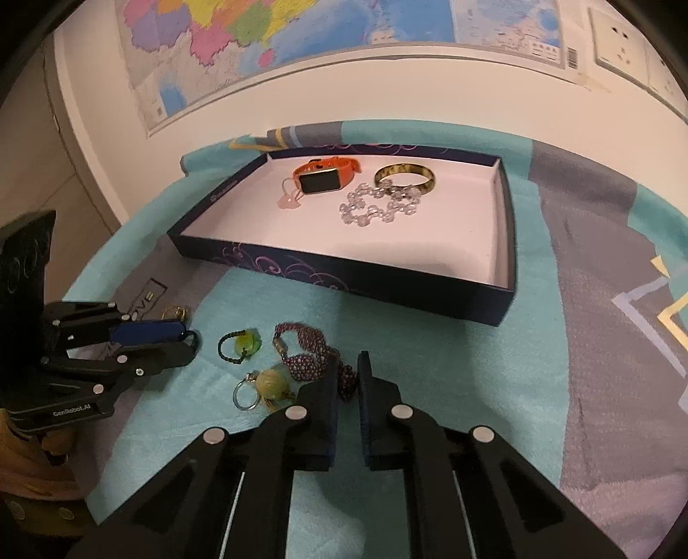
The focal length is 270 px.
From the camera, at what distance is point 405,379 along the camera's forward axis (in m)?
0.124

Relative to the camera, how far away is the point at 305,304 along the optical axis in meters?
0.167

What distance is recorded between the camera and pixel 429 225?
0.636 feet

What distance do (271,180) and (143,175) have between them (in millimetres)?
756

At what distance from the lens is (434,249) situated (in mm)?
177

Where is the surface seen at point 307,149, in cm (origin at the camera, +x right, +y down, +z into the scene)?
(-4.8, -18.4, 29.2)

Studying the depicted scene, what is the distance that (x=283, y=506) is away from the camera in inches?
1.79

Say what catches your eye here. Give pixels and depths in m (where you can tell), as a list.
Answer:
- green-bead cord ring (241, 344)
- purple beaded bracelet (308, 348)
- yellow-bead charm (273, 383): 0.125 m

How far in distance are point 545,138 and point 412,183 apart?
0.649 feet

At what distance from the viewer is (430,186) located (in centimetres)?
22.1

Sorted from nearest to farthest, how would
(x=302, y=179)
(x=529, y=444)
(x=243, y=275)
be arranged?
(x=529, y=444)
(x=243, y=275)
(x=302, y=179)

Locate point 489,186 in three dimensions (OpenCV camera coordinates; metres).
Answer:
(0.146, -0.111, 0.220)

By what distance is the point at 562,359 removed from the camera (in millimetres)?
108

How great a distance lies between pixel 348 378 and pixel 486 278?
0.108 meters

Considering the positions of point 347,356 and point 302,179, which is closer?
point 347,356

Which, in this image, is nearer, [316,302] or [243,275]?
[316,302]

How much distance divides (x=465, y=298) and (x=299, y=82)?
381mm

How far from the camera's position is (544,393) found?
0.100 metres
